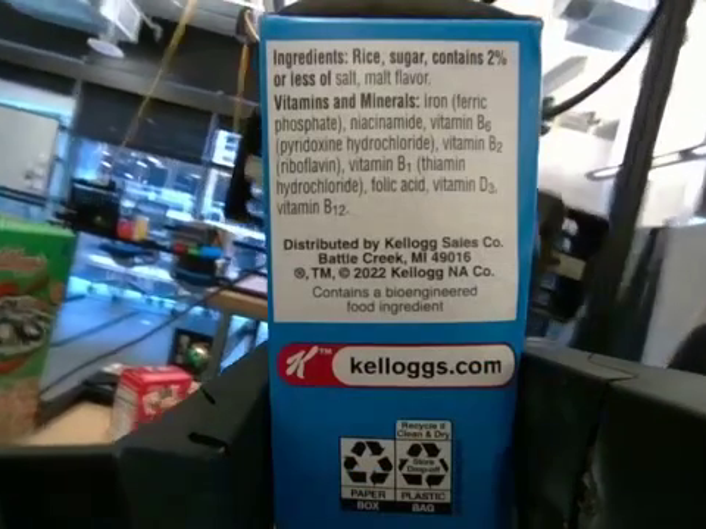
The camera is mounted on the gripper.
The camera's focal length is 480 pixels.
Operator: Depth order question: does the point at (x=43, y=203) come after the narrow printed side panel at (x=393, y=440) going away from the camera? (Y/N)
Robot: Y
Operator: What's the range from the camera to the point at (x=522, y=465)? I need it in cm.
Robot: Somewhere near 7.6 cm.
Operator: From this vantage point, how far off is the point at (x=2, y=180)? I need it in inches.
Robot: It's roughly 140.5 in from the lens.
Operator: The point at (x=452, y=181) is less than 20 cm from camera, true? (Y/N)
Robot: Y
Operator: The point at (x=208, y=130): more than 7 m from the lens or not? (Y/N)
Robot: N
